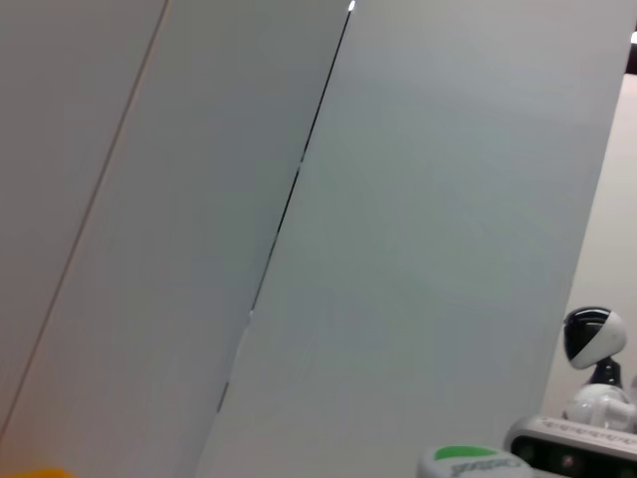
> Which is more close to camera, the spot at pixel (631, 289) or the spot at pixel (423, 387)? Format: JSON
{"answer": "spot at pixel (423, 387)"}
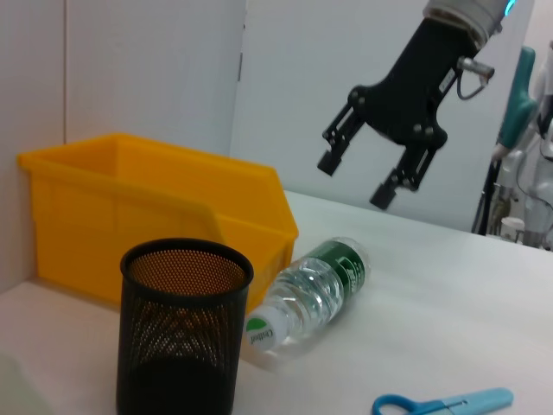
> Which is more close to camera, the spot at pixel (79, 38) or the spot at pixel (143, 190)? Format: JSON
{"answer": "spot at pixel (143, 190)"}
